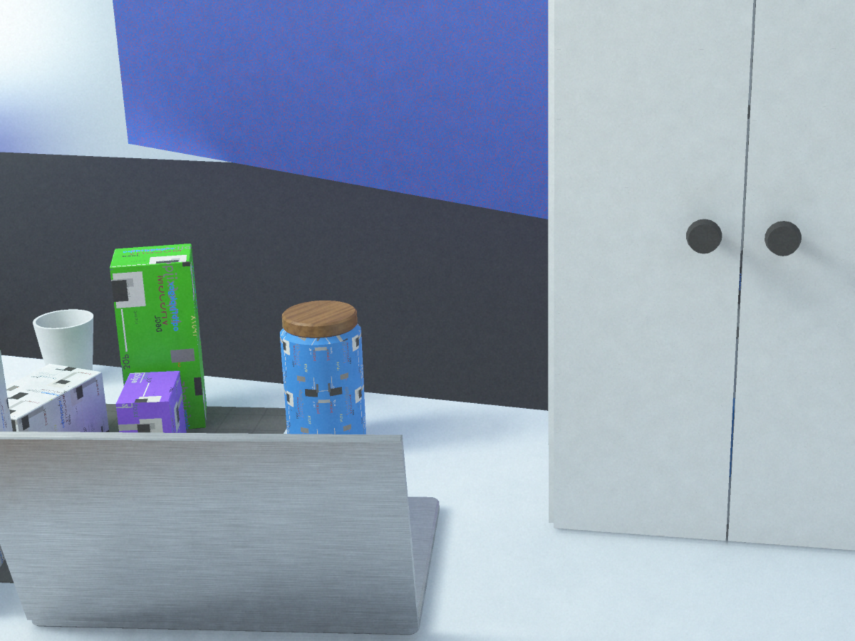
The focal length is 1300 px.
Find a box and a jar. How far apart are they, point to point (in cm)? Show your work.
Box: at (160, 319), depth ≈ 134.3 cm
Jar: at (323, 369), depth ≈ 127.1 cm
Difference in the image plane ≈ 18.1 cm
Depth difference = 134.3 - 127.1 = 7.2 cm
Total distance = √(difference in the image plane² + depth difference²) = √(18.1² + 7.2²) = 19.5 cm
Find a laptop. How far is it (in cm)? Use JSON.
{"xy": [215, 531], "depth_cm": 95.3}
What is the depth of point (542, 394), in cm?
341.5
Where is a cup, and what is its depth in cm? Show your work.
Pixel: (66, 337)
Opposite edges: (38, 340), (92, 340)
Size in pixels = 92 - 38 = 54 px
True size ≈ 6.1 cm
Depth = focal length · true size / size in pixels = 1300 · 6.1 / 54 = 146.9 cm
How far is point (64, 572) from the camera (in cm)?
99.2
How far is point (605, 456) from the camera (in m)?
1.12
